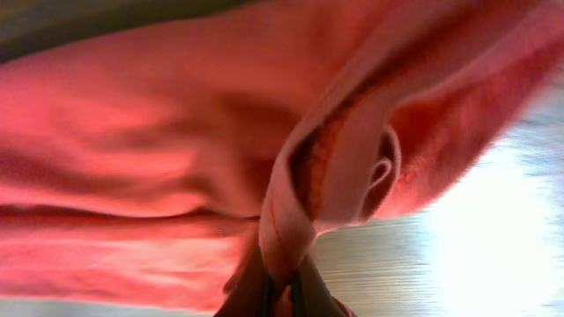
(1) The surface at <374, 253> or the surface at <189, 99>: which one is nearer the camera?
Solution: The nearer one is the surface at <189, 99>.
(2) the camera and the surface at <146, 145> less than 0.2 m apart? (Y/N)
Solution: Y.
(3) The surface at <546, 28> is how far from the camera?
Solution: Depth: 0.095 m.
